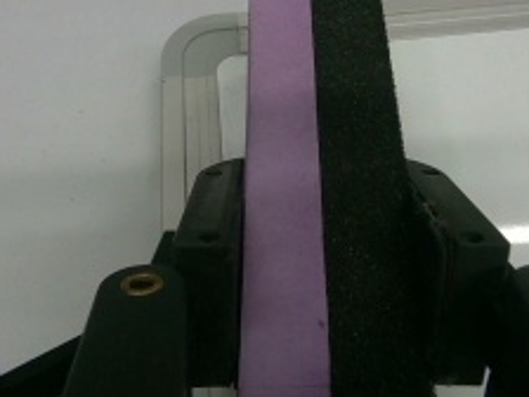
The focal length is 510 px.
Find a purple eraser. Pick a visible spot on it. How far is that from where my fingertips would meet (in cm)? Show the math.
Where the fingertips would meet: pixel (313, 218), depth ~ 11.4 cm
Purple eraser: pixel (284, 372), depth ~ 6.8 cm
Ahead = object depth - fingertip depth = 6.8 - 11.4 = -4.6 cm
Right of the fingertips ~ -0.8 cm
Down from the fingertips ~ 1.8 cm
Straight-line distance = sqrt(ahead**2 + right**2 + down**2) = sqrt((-4.6)**2 + (-0.8)**2 + 1.8**2) = 5.0 cm
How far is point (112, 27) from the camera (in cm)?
18.7
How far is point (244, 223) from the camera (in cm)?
7.7
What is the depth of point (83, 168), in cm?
15.8
